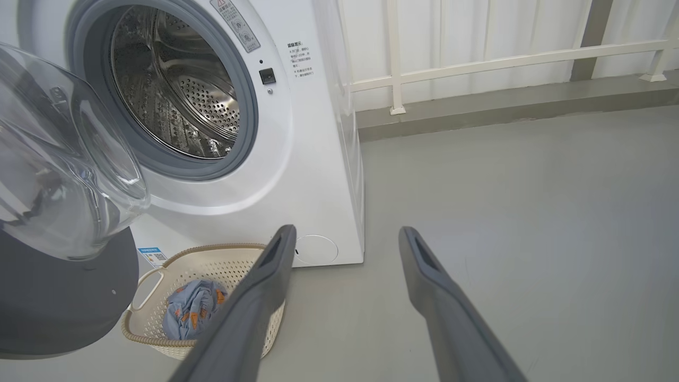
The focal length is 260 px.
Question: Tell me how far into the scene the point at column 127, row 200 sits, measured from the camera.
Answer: About 0.330 metres.

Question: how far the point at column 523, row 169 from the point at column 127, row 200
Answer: About 0.990 metres.

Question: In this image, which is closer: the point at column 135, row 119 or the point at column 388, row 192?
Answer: The point at column 135, row 119.

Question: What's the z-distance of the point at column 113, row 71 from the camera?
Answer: About 0.475 metres.

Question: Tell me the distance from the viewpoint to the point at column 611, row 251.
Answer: About 0.527 metres.

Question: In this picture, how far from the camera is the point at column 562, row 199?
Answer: About 0.681 metres.

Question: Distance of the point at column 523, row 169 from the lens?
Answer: About 0.824 metres.

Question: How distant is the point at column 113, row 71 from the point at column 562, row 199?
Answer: About 1.056 metres.

